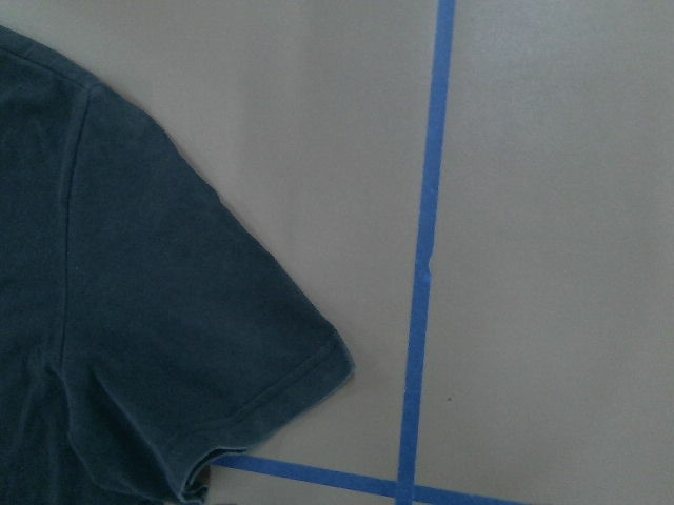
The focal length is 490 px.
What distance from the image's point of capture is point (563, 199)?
0.271 meters

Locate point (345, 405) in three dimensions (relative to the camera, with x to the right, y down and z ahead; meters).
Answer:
(0.005, 0.093, 0.293)

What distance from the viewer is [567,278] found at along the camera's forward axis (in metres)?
0.270

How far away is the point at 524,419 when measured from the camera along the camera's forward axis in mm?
272

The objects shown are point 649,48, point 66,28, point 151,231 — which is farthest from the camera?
point 66,28

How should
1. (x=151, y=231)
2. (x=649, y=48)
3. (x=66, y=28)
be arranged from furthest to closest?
(x=66, y=28) > (x=151, y=231) > (x=649, y=48)

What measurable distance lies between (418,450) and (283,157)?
19.4 centimetres

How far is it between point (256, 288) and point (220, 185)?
2.79 inches

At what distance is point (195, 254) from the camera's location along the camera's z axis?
1.023 ft

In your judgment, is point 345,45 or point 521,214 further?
point 345,45

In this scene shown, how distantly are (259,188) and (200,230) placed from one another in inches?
1.84

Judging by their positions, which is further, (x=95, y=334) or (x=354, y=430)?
(x=95, y=334)

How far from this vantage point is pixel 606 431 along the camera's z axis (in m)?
0.264

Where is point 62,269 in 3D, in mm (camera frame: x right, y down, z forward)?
(-184, 13, 324)

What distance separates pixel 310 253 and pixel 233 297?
0.185 ft

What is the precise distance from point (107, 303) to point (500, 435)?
256 millimetres

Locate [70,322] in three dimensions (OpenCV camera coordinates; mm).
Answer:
(-176, 47, 320)

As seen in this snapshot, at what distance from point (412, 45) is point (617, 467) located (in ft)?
0.867

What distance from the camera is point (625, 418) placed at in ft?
0.860

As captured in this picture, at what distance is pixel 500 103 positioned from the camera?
11.00 inches

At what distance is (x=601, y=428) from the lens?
264 millimetres

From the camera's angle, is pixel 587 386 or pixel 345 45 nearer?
pixel 587 386

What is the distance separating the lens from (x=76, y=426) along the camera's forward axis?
0.321m
